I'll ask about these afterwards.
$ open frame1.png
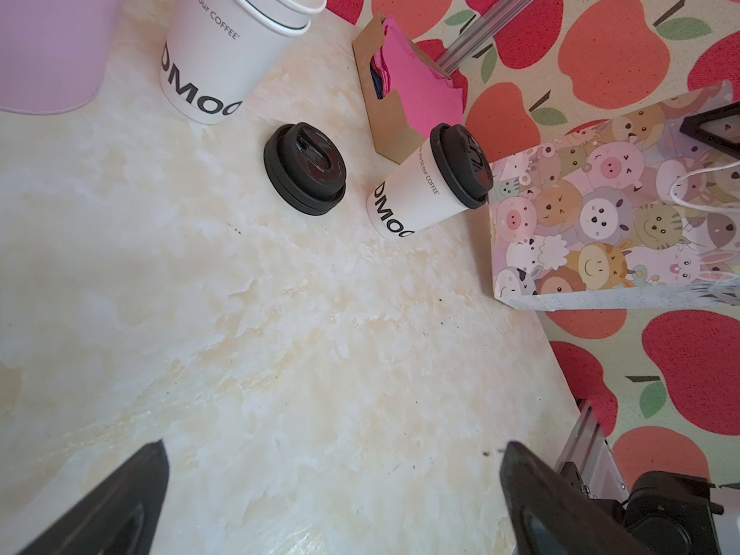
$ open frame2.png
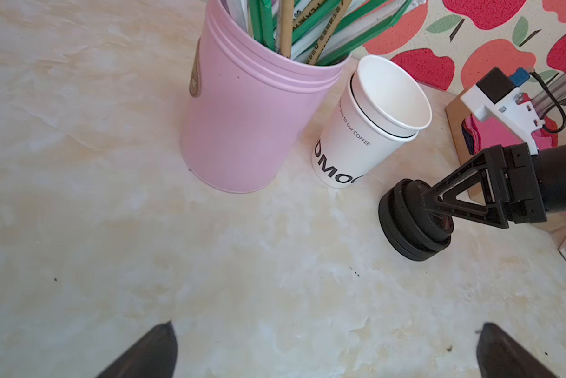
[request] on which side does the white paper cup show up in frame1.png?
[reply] left
